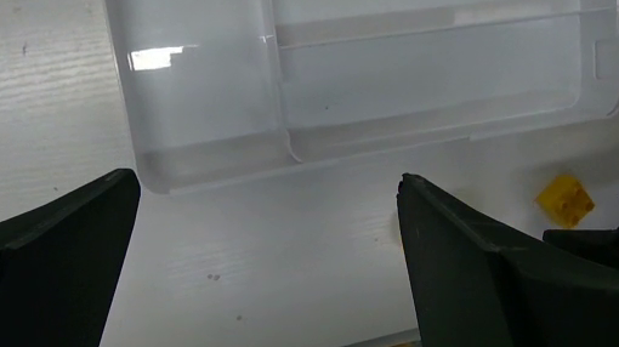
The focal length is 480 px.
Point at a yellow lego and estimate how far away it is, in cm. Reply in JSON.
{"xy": [563, 199], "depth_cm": 39.2}
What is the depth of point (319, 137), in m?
0.359
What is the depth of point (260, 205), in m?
0.361
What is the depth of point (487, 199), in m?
0.397
